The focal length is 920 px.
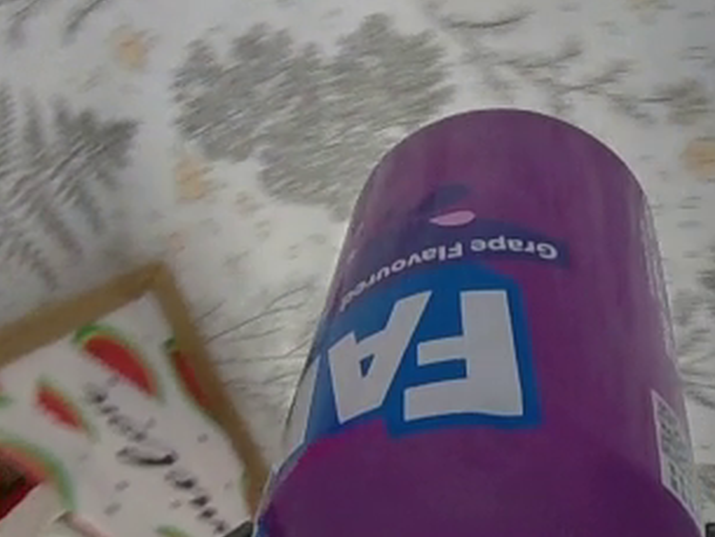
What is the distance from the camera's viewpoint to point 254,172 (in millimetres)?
414

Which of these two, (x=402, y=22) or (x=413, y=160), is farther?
(x=402, y=22)

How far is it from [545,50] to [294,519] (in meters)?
0.30

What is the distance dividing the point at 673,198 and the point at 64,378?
245 mm

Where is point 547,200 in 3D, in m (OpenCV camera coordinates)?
(0.031, -0.011, 0.150)

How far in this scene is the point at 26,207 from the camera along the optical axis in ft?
1.46

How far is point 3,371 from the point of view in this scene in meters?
0.32

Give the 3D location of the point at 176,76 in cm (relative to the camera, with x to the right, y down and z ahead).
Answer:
(-7.4, -7.9, 41.6)

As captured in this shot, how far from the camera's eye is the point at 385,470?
0.351ft

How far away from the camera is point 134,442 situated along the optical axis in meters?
0.35

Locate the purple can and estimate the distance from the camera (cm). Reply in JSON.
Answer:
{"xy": [484, 388], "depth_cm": 11.2}

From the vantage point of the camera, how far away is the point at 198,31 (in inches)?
16.14

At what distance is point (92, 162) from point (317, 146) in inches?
4.07

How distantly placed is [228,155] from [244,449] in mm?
134

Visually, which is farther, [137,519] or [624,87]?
[624,87]

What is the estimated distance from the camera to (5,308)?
0.46m

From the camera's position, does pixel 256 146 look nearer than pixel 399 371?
No

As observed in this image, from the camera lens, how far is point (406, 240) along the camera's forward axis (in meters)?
0.15
